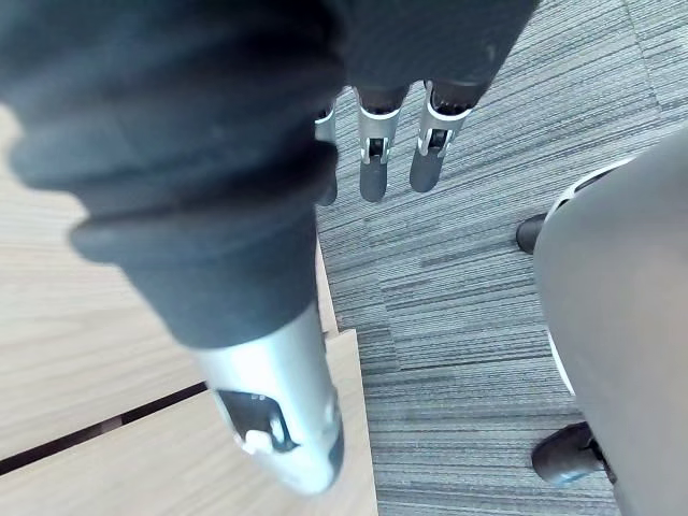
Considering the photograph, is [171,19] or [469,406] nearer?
[171,19]

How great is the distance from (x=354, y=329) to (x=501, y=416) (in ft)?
0.993

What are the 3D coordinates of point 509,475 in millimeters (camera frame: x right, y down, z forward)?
(298, 352, 555)

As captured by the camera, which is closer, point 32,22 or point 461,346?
point 32,22

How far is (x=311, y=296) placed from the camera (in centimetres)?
6.5

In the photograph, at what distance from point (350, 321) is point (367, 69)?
0.638 meters

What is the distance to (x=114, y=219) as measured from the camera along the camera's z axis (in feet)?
0.136

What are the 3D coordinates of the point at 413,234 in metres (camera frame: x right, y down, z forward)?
(0.149, -0.067, 0.616)

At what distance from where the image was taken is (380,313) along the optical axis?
2.145ft

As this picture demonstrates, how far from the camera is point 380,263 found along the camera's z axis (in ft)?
2.132

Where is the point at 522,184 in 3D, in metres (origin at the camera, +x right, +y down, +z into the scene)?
(0.307, -0.140, 0.530)

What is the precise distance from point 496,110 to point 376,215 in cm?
26.5

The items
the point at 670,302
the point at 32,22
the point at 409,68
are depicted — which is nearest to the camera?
the point at 32,22

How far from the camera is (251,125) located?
0.041 metres

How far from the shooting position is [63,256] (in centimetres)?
29.5

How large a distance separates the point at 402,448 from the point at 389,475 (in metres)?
0.067

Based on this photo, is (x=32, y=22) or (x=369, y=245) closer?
(x=32, y=22)

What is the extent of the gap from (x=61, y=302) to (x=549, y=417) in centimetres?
66.8

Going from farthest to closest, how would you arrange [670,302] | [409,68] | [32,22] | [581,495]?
[581,495] > [670,302] > [409,68] > [32,22]

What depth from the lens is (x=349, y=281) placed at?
2.241 feet

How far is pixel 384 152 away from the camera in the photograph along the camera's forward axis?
15.8 centimetres

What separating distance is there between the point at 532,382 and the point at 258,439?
23.81 inches

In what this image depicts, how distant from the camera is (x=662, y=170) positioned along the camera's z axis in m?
0.141
